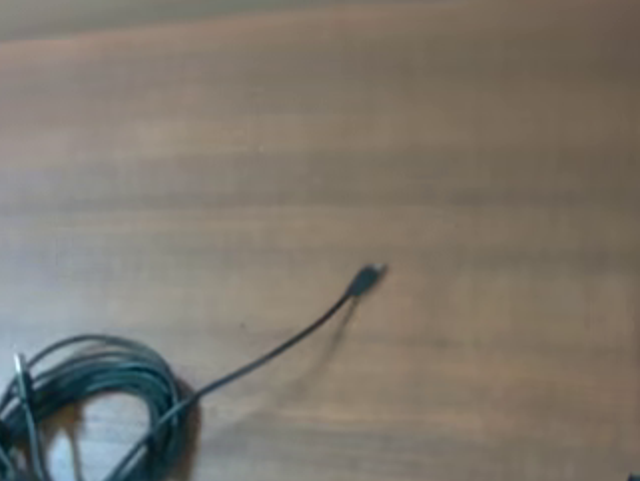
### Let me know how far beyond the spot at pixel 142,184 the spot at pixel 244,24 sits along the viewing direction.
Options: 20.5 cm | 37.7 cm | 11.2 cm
11.2 cm

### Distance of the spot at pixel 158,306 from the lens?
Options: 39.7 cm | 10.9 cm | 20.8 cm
39.7 cm

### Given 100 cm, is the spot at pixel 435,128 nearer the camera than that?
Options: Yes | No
Yes

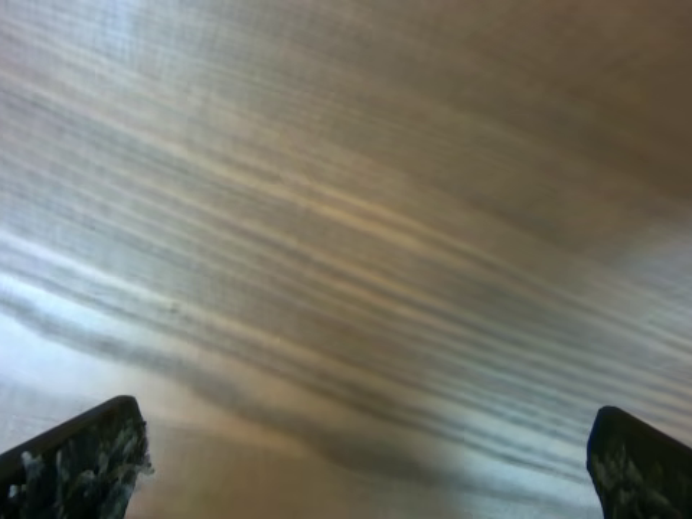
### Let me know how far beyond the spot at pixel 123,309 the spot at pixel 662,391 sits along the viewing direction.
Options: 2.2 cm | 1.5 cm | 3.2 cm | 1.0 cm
3.2 cm

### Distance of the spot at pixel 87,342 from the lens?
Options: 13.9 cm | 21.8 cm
21.8 cm

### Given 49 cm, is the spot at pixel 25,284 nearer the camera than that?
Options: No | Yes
Yes

